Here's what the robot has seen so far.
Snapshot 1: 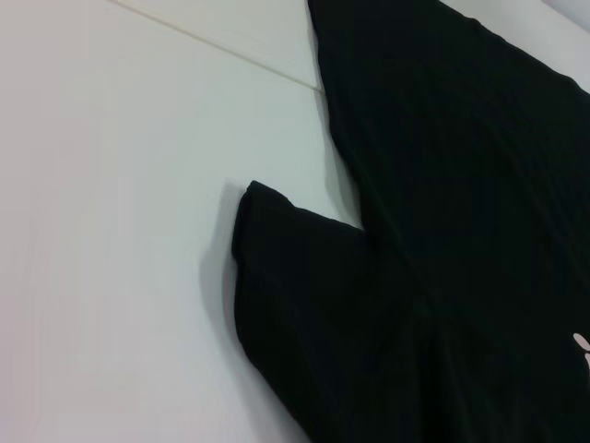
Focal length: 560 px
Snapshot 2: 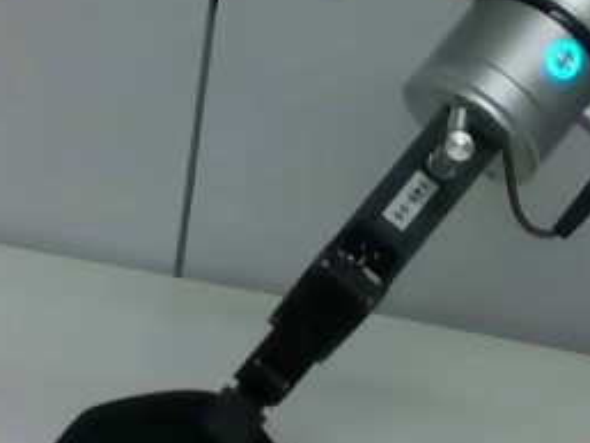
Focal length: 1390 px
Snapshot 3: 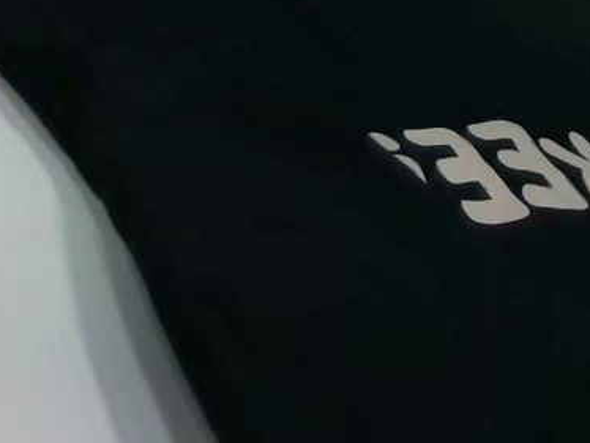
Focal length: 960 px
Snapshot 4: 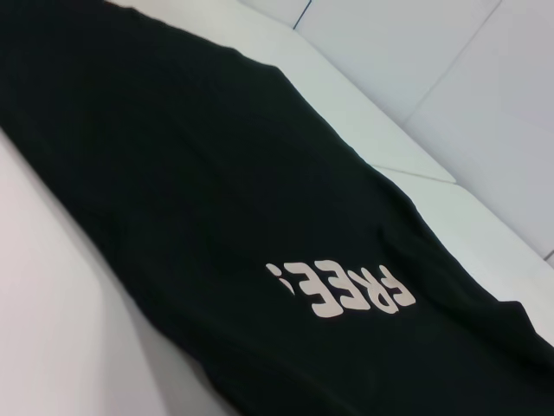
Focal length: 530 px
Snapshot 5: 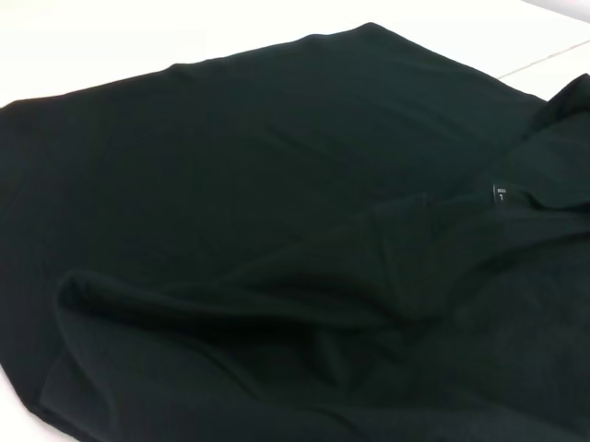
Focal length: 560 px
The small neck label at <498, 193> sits 40.7 centimetres from the camera.
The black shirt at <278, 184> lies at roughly 39.4 centimetres from the camera.
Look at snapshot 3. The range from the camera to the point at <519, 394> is 29.4 centimetres.
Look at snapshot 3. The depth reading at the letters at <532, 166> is 40.9 centimetres.
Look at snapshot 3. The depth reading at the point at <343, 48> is 41.6 centimetres.
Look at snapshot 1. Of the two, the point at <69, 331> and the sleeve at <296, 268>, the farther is the sleeve at <296, 268>.
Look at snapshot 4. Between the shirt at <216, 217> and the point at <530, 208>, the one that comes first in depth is the shirt at <216, 217>.
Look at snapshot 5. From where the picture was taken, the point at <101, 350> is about 26.3 centimetres away.
